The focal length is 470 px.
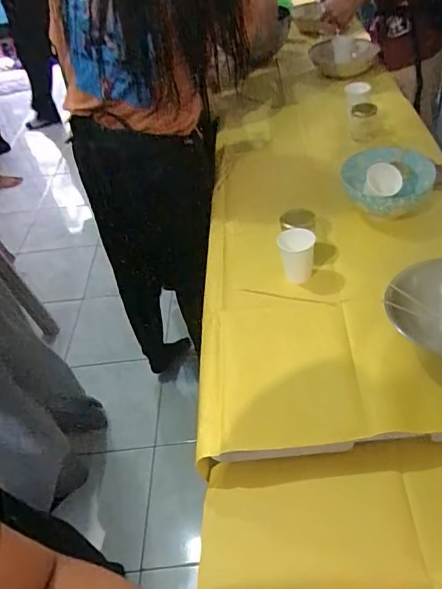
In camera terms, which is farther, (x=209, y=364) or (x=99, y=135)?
(x=99, y=135)

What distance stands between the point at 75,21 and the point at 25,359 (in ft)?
2.468

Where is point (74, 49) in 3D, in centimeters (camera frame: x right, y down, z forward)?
(-26.3, -44.5, 101.8)

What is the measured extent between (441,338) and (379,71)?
1.245 metres

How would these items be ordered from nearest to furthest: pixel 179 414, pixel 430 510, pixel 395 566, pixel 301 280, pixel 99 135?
pixel 395 566 → pixel 430 510 → pixel 301 280 → pixel 99 135 → pixel 179 414

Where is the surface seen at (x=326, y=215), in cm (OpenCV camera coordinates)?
(25.6, -17.7, 113.3)

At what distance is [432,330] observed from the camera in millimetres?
765

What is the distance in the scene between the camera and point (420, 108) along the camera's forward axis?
5.652ft

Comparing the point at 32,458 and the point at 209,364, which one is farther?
the point at 32,458

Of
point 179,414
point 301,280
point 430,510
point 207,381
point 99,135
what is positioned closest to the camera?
point 430,510

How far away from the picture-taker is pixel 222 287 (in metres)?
0.964

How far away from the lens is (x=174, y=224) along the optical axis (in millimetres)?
1470

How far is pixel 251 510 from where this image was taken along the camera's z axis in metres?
0.665

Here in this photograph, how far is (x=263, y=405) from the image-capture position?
735 millimetres

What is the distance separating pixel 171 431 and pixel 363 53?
1.487 metres

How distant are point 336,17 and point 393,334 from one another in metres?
1.427

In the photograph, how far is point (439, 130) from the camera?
1712 millimetres

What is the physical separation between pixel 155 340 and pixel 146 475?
1.657 feet

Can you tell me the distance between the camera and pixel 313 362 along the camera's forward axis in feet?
2.583

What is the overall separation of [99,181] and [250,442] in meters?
0.884

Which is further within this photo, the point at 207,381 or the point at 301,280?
the point at 301,280

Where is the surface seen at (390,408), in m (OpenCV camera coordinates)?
(0.257, 0.175, 0.672)

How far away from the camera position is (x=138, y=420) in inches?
66.18
